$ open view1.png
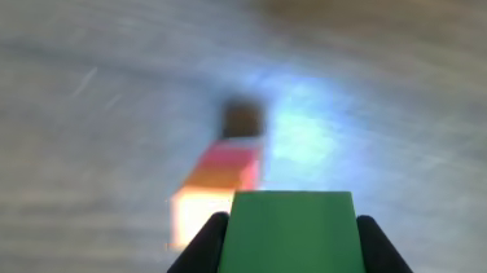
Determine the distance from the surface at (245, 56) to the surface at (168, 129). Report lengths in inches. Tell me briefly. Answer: They're about 2.4 in apart.
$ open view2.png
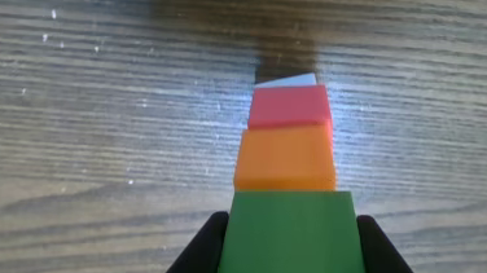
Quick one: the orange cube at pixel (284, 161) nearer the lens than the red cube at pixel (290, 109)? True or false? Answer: True
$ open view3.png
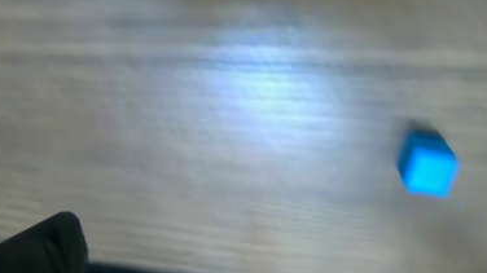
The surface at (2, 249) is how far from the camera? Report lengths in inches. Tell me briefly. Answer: Estimated at 3.4 in.
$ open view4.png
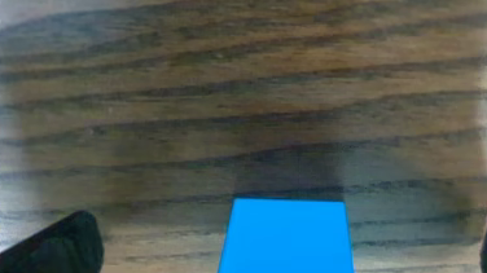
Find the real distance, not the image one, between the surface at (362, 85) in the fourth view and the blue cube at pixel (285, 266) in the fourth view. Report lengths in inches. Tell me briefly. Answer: I'd say 1.5 in.
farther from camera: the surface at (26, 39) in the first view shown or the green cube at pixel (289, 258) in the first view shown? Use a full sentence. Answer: The surface at (26, 39) in the first view shown is further.
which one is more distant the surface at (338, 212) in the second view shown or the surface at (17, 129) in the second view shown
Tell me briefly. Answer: Farther: the surface at (17, 129) in the second view shown
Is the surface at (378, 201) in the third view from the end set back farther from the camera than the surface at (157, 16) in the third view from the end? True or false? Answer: True
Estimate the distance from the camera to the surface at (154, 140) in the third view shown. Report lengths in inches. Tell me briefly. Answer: Looks like 10.6 in.
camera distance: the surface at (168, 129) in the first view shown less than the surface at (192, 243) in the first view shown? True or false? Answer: False
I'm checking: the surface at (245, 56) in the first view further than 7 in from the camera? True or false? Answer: True
